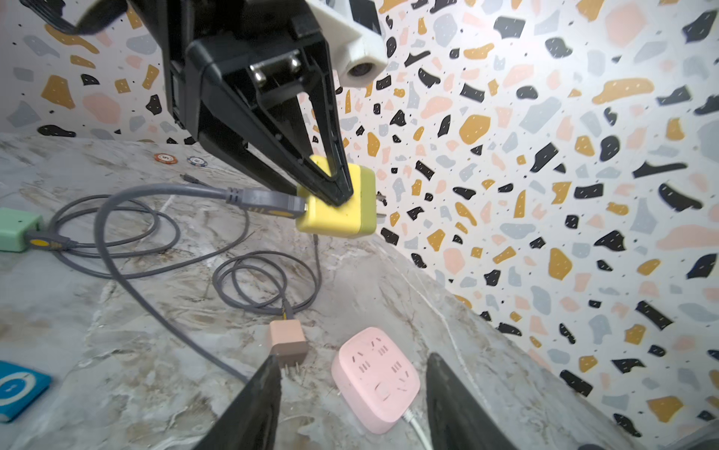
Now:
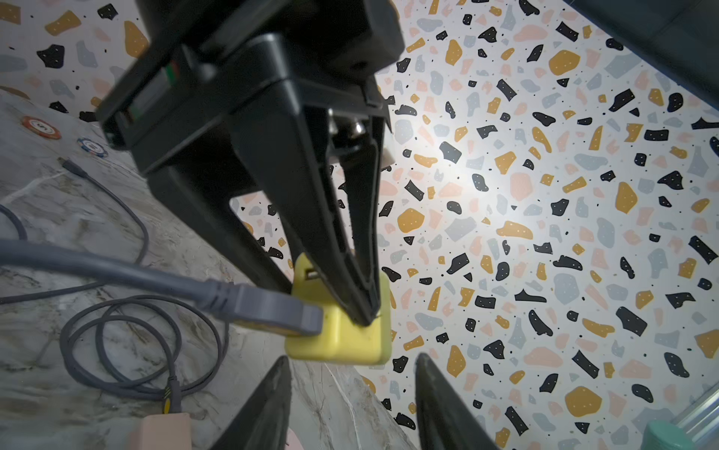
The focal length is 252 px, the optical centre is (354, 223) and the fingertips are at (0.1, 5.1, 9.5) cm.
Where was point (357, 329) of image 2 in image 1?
[332, 208]
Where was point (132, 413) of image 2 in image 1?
[265, 322]
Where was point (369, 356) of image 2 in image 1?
[348, 227]
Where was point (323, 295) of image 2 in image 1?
[304, 191]
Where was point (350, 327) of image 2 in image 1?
[325, 207]
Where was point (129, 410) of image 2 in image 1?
[263, 320]
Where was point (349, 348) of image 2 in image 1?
[325, 220]
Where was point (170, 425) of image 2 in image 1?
[287, 326]
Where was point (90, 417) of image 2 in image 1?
[241, 324]
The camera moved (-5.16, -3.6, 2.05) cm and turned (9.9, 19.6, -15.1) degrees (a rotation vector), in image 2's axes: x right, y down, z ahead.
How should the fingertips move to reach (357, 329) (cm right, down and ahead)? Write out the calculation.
Same point in image 1: (332, 208)
Lens distortion: small
Without the rotation = (332, 208) rotated by (-9.9, -19.6, 15.1) degrees = (239, 234)
Shift in x = 239 - 357 = -118 px
Pixels from centre = 239 - 354 = -115 px
Depth = (focal length × move right - pixels from centre × move ahead) / shift = (252 × (-5.16) - (-115) × 2.05) / (-118) = (-1300.32 - (-235.75)) / (-118) = -1064.57 / (-118) = 9.0 cm
Right of the camera ≈ 0.1 cm
Down from the camera ≈ 3.5 cm
Offset = (right, down, depth) - fingertips = (0.1, 3.5, 9.0) - (0.1, 5.1, 9.5) = (0.0, -1.6, -0.5) cm
Would the fingertips close on that exact spot? maybe
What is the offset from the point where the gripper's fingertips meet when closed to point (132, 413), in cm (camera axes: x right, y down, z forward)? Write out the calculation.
Same point in image 1: (265, 322)
Lens distortion: small
Without the rotation = (265, 322) rotated by (-9.9, -19.6, 15.1) degrees = (93, 359)
Shift in y = 359 - 413 = -54 px
Pixels from centre = 359 - 223 = 136 px
Depth = (focal length × move down - pixels from centre × move ahead) / shift = (252 × (-3.6) - 136 × 2.05) / (-54) = (-907.2 - 278.8) / (-54) = -1186 / (-54) = 22.0 cm
Right of the camera ≈ -19.4 cm
Down from the camera ≈ 15.4 cm
Offset = (right, down, depth) - fingertips = (-19.4, 15.4, 22.0) - (0.1, 5.1, 9.5) = (-19.5, 10.3, 12.5) cm
Would the fingertips close on that exact spot? no
